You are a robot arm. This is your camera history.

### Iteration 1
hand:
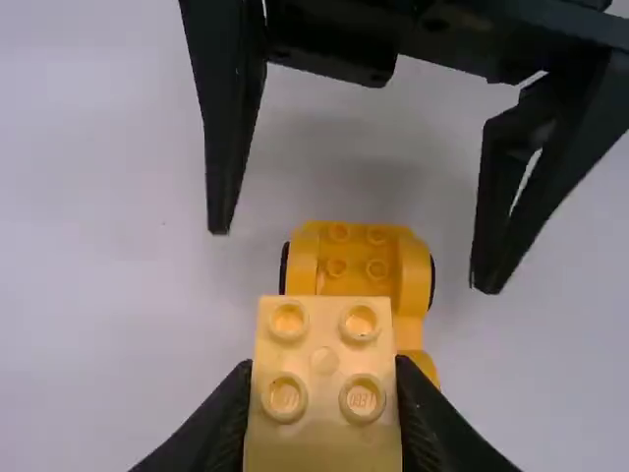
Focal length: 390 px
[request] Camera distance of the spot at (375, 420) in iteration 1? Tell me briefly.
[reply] Its depth is about 3.0 in.
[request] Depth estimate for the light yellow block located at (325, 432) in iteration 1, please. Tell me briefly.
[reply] Roughly 3.0 in from the viewpoint.

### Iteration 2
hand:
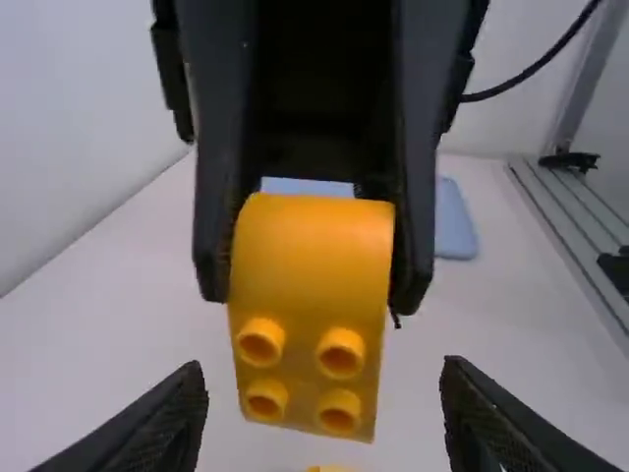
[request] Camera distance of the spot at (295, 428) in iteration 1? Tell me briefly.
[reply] About 3.0 in from the camera.
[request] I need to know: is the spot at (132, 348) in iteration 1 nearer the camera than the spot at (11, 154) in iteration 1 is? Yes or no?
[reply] yes
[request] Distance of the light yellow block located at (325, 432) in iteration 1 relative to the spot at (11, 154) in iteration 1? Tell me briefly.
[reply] Somewhere around 9.2 in.
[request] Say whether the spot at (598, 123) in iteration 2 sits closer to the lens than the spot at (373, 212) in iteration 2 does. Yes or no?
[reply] no
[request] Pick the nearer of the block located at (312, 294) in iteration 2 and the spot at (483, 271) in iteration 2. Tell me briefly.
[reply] the block located at (312, 294) in iteration 2
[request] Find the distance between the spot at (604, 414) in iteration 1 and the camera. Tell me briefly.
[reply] The camera is 6.0 in from the spot at (604, 414) in iteration 1.
